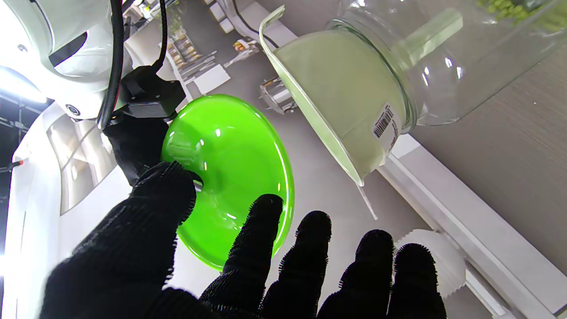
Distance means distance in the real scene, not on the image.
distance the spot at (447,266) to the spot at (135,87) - 20 inches
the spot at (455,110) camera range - 6 inches
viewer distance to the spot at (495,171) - 14 inches
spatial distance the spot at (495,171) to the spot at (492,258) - 6 inches
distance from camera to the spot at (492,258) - 16 inches
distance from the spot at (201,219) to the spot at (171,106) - 5 inches
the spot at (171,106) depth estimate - 9 inches
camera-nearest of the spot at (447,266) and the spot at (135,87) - The spot at (135,87)
